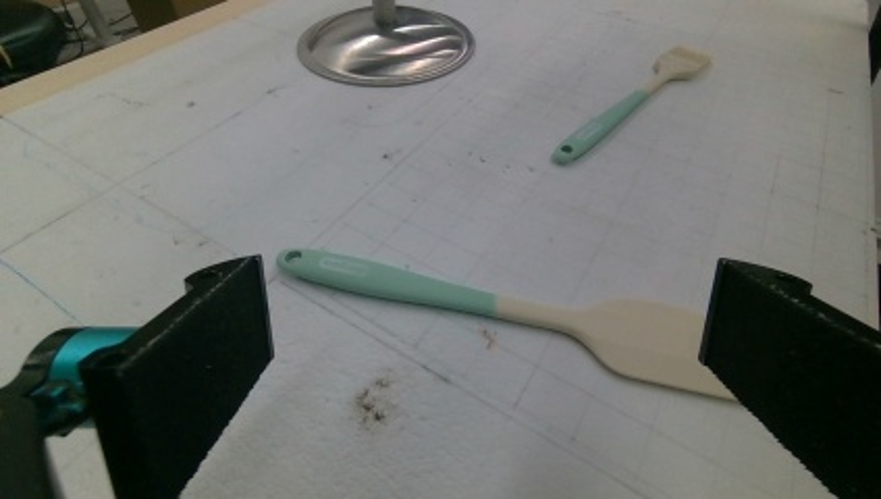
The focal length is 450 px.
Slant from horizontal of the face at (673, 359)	2°
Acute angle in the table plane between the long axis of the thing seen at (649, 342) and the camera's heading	79°
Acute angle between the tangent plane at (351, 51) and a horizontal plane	3°
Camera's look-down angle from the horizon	48°
